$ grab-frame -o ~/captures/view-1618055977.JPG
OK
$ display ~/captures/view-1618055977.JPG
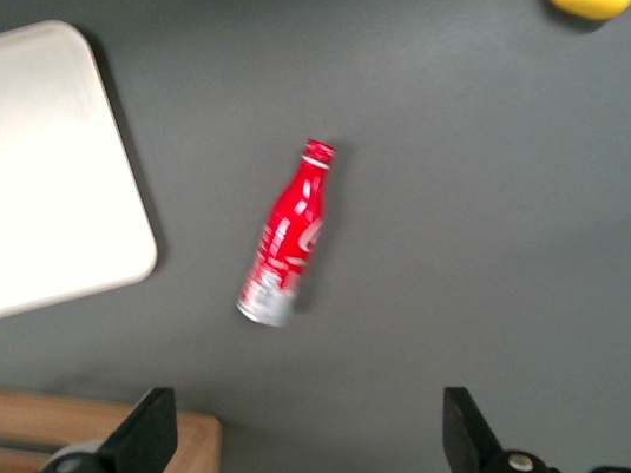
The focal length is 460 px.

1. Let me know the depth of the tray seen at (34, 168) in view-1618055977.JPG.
47.7 cm.
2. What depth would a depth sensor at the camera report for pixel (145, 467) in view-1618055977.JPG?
11.9 cm.
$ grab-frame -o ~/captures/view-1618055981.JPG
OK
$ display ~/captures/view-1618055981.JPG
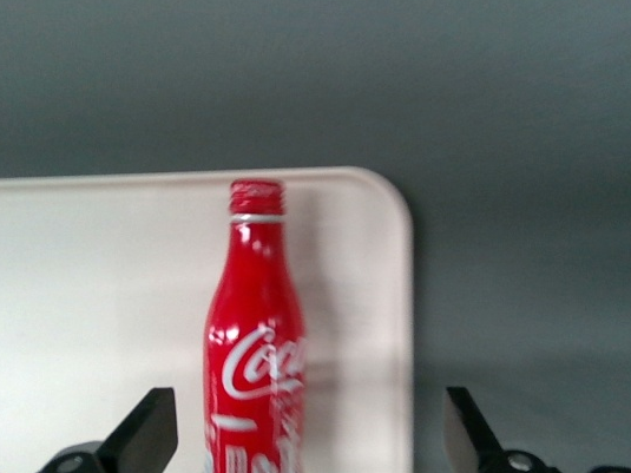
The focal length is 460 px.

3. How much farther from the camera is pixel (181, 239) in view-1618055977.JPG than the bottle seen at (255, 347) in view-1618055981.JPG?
26.5 cm.
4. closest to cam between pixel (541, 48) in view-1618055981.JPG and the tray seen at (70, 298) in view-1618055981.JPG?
Pixel (541, 48) in view-1618055981.JPG.
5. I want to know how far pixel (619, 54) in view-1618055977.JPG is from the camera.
43.6 cm.
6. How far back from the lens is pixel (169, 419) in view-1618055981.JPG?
13.8 cm.
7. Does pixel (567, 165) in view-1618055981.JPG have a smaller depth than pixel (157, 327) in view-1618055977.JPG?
Yes.
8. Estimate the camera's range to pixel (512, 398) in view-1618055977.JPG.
49.9 cm.
